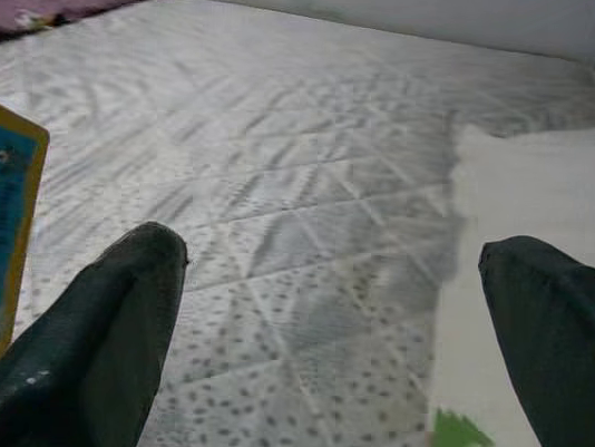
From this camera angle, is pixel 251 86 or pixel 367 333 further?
pixel 251 86

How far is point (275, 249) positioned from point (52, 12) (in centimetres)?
98.5

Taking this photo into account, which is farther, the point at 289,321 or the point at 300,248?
the point at 300,248

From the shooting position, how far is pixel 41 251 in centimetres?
47.9

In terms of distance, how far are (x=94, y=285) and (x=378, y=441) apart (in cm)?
33.4

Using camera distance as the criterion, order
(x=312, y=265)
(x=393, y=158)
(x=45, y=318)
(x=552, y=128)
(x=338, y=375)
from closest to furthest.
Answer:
(x=45, y=318), (x=338, y=375), (x=312, y=265), (x=393, y=158), (x=552, y=128)

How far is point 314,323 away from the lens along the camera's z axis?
1.415 feet

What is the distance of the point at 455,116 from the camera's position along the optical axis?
0.844 metres

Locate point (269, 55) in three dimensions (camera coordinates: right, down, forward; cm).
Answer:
(-6.3, -37.9, 103.0)

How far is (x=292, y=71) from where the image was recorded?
3.142 feet

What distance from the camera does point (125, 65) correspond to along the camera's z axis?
3.041 ft

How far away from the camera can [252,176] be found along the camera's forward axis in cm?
62.4

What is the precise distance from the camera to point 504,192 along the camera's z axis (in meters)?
0.429

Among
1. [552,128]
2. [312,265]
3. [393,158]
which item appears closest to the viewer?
[312,265]

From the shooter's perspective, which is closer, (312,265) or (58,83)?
(312,265)

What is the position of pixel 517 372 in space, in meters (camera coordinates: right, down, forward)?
(0.043, 0.029, 0.088)

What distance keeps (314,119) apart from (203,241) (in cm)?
36.5

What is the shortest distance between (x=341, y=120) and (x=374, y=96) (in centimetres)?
14.3

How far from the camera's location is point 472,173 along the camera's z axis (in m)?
0.523

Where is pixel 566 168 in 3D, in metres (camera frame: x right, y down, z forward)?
(0.247, -0.050, 0.413)

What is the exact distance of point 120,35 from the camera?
1.076 meters

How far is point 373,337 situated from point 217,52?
806mm

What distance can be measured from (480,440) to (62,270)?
1.332ft
